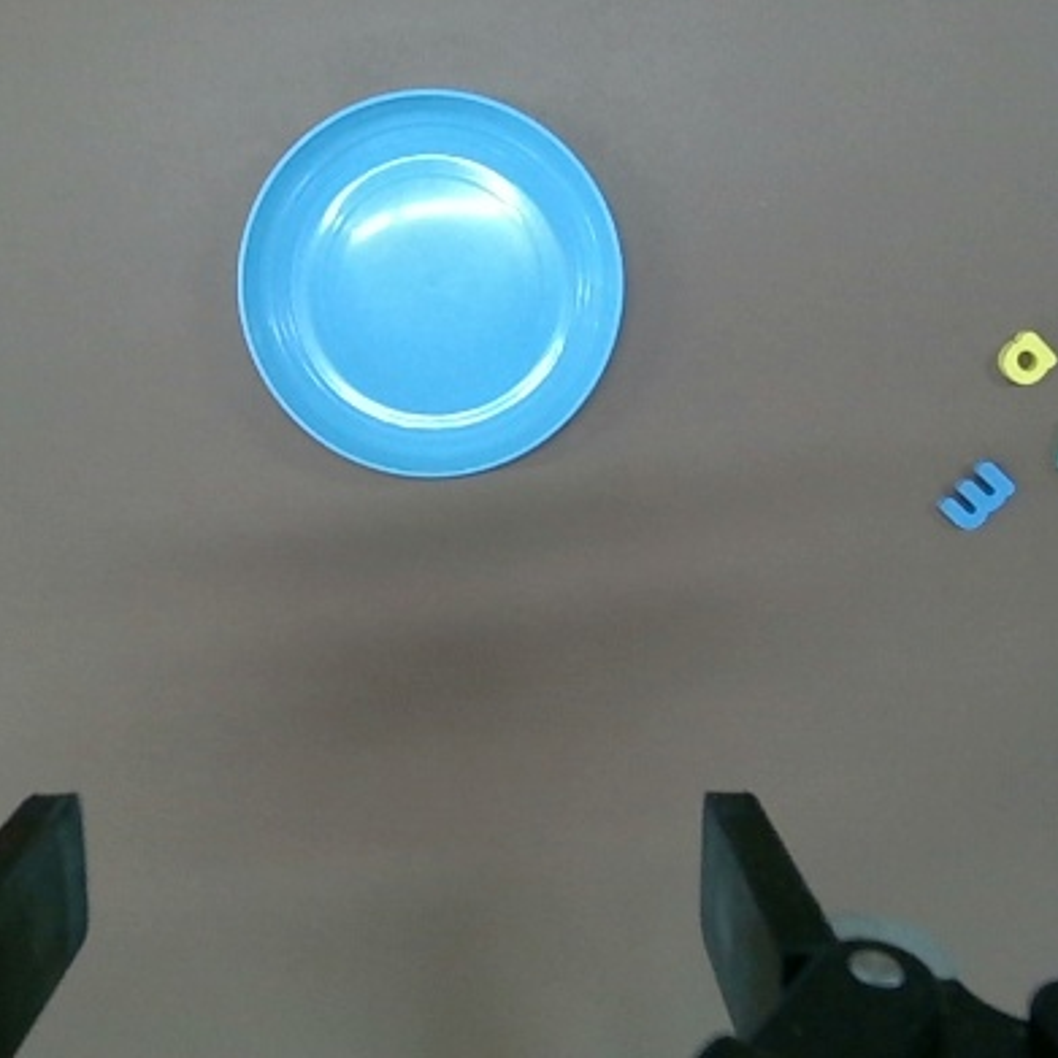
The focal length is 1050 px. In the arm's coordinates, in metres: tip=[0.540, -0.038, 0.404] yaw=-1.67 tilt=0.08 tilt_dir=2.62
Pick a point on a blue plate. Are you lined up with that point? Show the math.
Blue plate: at (431, 282)
Going straight down, the gripper lands at: (470, 412)
Error right in the picture ≈ -0.019 m
Error up in the picture ≈ 0.069 m
Picture right, in the arm's axes = (cos(yaw), sin(yaw)) = (cos(-1.67), sin(-1.67)) = (-0.099, -0.995)
Picture up, in the arm's axes = (-sin(yaw), cos(yaw)) = (0.995, -0.099)
Move = error right * picture right + error up * picture up = -0.019 * (-0.099, -0.995) + 0.069 * (0.995, -0.099) = (0.071, 0.012) m
Goal = tip + move = (0.540, -0.038) + (0.071, 0.012) = (0.611, -0.026) m
Length of the move = sqrt(0.071^2 + 0.012^2) = 0.072 m
Lined up (within 0.02 m)? 0.072 >= 0.02, so no
